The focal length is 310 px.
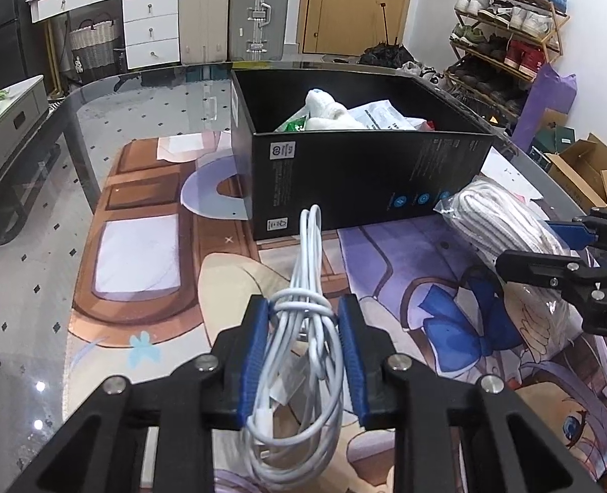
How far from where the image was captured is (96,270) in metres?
0.16

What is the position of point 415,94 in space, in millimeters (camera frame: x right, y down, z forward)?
(107, -143, 256)

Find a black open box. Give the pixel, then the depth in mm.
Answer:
[357, 181], 181 mm

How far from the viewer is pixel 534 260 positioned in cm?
13.4

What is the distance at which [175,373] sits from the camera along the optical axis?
7.5cm

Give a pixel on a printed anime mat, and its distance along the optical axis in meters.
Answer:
(145, 252), 0.178 meters

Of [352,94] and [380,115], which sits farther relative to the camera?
[352,94]

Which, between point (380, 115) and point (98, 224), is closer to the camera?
point (98, 224)

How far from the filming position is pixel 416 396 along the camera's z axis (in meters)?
0.07

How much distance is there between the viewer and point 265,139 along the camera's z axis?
14.3cm

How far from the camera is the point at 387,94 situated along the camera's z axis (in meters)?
0.26

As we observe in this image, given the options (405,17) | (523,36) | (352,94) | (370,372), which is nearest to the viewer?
(370,372)

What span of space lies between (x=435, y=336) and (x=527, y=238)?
7.9cm

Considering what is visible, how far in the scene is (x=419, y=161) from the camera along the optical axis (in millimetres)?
184

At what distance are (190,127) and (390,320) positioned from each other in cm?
32.3

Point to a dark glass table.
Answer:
(19, 241)

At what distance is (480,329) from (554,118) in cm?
151.7

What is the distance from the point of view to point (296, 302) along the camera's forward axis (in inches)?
4.72

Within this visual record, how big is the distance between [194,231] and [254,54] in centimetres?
184.2

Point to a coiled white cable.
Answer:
[304,342]

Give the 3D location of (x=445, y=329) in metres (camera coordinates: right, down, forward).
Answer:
(0.082, 0.050, 0.163)

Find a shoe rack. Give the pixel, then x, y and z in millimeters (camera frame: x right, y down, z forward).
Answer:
(508,24), at (1022, -1064, 974)
